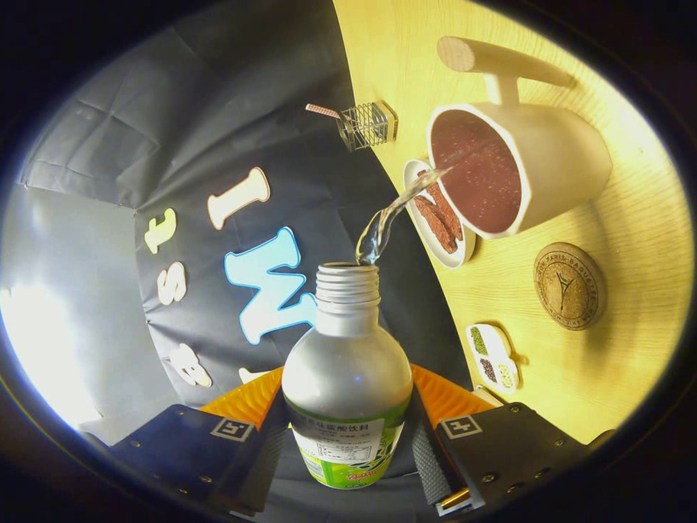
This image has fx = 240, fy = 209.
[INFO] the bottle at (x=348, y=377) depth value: 8 centimetres
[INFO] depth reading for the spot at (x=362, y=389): 8 centimetres
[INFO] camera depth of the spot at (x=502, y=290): 28 centimetres
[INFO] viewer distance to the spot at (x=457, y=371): 55 centimetres
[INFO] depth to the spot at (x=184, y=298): 79 centimetres
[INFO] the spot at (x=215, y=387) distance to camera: 71 centimetres
